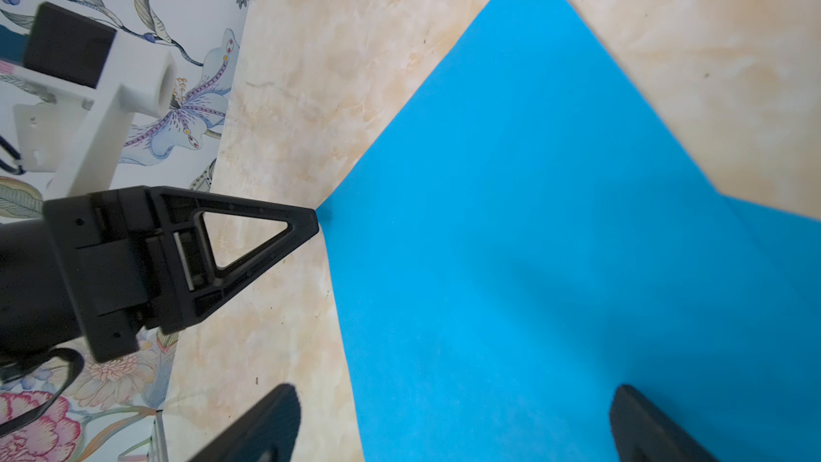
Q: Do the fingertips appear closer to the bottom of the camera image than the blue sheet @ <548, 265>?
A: yes
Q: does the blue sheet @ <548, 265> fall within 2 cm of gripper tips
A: no
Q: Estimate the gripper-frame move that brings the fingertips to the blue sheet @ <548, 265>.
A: 3.2 cm right; 2.5 cm up; 3.5 cm forward
